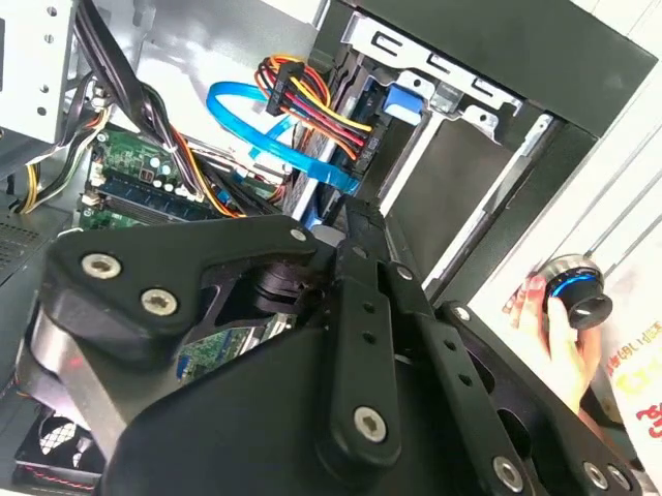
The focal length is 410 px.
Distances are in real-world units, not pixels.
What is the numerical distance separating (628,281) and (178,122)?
50.4 cm

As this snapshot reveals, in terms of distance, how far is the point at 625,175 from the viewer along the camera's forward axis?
387 mm

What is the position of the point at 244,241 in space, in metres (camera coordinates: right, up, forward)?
(-0.020, 0.001, 0.098)

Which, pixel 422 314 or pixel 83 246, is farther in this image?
pixel 422 314

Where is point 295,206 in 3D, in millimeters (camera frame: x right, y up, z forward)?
(-18, 22, 226)

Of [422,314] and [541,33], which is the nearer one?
[422,314]

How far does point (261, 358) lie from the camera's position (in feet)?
0.24

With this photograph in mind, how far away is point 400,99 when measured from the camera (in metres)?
0.18

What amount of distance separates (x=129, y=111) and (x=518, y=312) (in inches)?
16.20

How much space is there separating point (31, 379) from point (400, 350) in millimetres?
79

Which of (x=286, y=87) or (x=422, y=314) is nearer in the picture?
(x=422, y=314)

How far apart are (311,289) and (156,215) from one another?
0.26 meters

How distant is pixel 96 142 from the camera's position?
0.32 metres

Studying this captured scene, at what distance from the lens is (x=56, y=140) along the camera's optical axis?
0.18 m

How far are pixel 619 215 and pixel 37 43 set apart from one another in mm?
481

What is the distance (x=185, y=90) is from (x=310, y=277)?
268mm

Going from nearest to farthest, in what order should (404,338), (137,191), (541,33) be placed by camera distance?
(404,338), (541,33), (137,191)

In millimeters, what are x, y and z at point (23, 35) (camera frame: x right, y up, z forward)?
(-118, 81, 157)

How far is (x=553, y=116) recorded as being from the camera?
178 mm

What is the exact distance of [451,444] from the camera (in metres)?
0.07

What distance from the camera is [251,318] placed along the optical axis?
10.7cm

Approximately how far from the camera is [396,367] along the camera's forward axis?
0.292ft

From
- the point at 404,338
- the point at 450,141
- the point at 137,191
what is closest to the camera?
the point at 404,338
